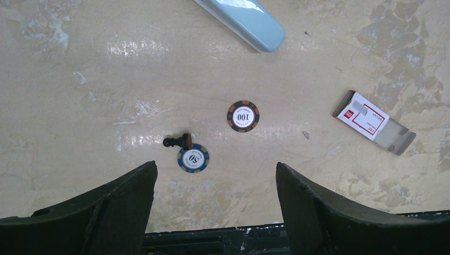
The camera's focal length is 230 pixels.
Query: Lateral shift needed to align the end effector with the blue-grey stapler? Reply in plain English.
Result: Best guess: 0.021 m right.
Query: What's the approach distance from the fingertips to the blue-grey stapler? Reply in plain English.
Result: Something like 0.135 m.
